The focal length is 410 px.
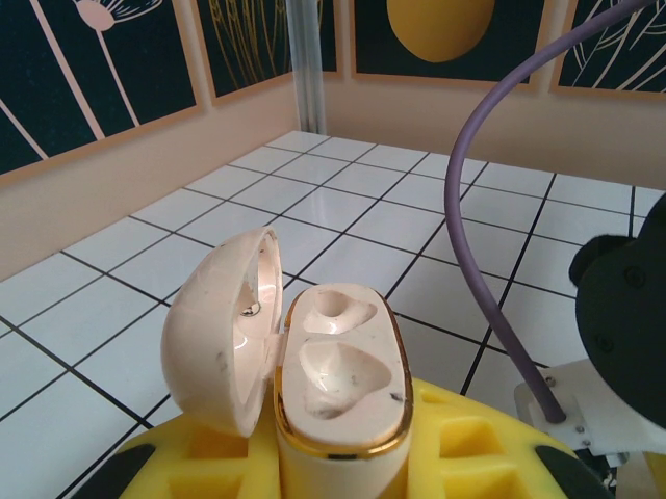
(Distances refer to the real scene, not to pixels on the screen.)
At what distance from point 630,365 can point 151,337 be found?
369 mm

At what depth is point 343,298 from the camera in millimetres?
93

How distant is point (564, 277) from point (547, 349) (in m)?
0.110

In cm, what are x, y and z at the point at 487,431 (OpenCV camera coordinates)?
(2.7, 3.1, 7.0)

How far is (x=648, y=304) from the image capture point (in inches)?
4.52

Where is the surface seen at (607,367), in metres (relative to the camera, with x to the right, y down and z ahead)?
(0.090, 0.038, 0.132)

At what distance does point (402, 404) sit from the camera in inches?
2.55

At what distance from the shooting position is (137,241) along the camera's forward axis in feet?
1.725

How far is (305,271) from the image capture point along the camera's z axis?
1.487 ft

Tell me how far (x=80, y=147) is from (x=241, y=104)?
290 mm

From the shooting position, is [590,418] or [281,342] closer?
[281,342]

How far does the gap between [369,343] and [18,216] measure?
0.541 metres

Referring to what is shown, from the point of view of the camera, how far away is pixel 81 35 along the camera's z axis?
47.7 centimetres

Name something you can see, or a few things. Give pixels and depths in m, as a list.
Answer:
- charging case [338, 379]: 0.073 m

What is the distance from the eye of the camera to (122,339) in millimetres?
383

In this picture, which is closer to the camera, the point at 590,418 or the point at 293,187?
the point at 590,418

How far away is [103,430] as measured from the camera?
30.5 cm

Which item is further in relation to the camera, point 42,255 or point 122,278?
point 42,255
